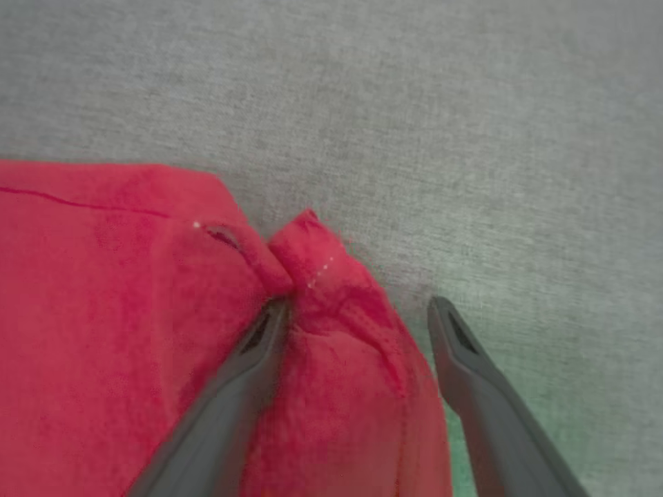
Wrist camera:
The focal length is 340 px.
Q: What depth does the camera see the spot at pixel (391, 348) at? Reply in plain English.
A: Seen from the camera, the spot at pixel (391, 348) lies at a depth of 9.3 centimetres.
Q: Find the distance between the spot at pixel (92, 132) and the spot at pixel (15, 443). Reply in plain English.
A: The estimated distance from the spot at pixel (15, 443) to the spot at pixel (92, 132) is 9.4 centimetres.
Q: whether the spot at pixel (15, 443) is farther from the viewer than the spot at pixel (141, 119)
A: No
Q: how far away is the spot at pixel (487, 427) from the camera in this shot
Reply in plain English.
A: Along the camera's viewing axis, the spot at pixel (487, 427) is 6.3 centimetres out.
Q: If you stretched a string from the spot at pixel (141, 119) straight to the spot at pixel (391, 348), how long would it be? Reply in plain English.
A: The vector from the spot at pixel (141, 119) to the spot at pixel (391, 348) has a length of 11.2 centimetres.
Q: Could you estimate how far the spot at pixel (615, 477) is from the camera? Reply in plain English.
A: The distance from the camera to the spot at pixel (615, 477) is 10.4 centimetres.
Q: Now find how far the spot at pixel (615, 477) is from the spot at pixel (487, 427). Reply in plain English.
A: The 3D distance between the spot at pixel (487, 427) and the spot at pixel (615, 477) comes to 8.6 centimetres.
